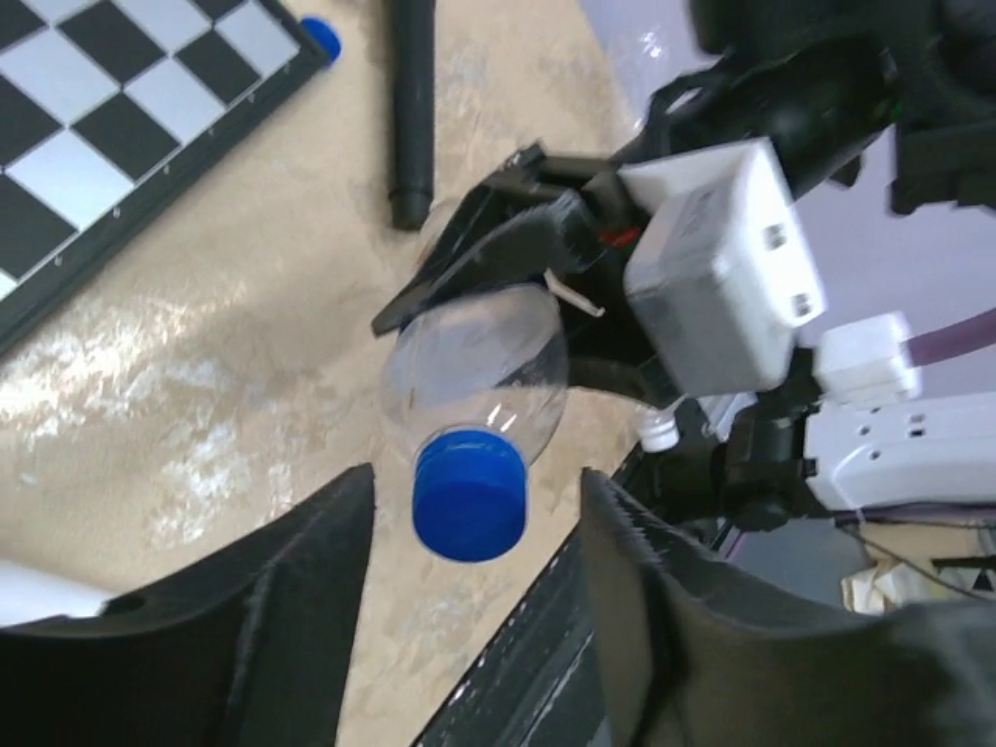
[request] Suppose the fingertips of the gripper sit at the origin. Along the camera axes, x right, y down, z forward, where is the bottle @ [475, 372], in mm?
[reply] (-2, -26, 35)
